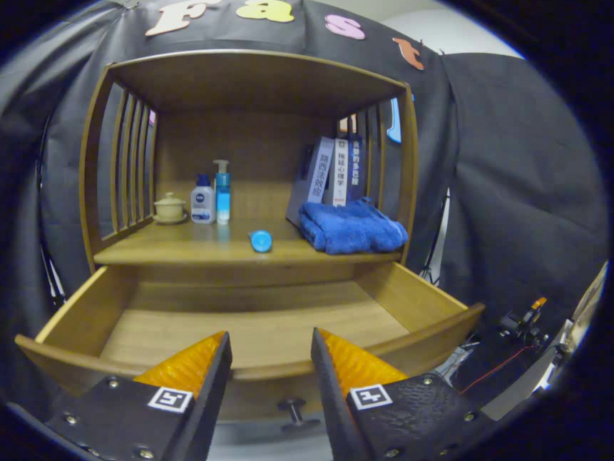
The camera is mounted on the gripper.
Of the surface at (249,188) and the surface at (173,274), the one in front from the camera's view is the surface at (173,274).
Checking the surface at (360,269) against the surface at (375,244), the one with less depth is the surface at (375,244).
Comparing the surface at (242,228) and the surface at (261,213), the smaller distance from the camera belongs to the surface at (242,228).
